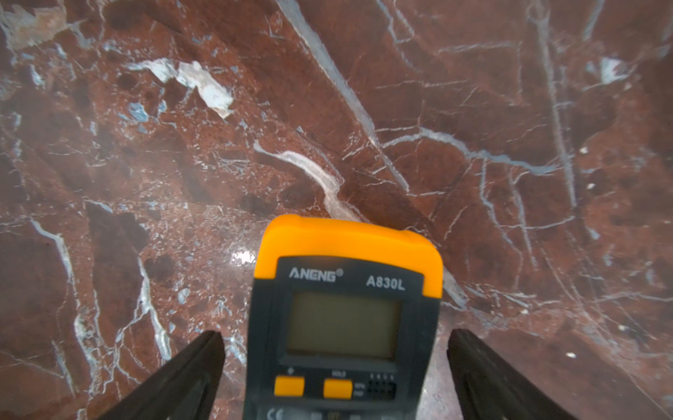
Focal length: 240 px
- Are my fingertips within 3 cm of the multimeter at (344, 309)? (Y/N)
- Y
